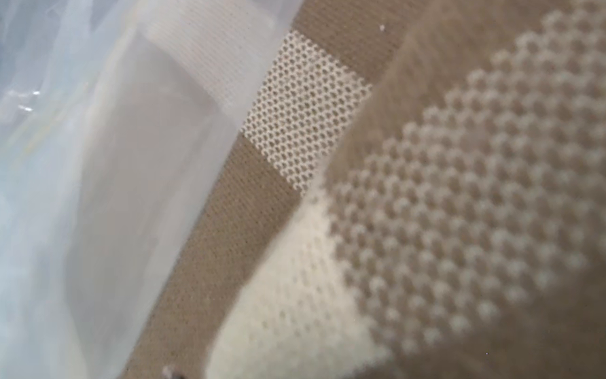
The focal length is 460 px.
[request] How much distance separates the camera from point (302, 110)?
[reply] 12.8 cm
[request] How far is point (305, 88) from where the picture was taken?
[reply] 12.7 cm
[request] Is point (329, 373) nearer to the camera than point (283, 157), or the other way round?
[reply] point (329, 373)
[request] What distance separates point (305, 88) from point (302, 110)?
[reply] 0.6 cm
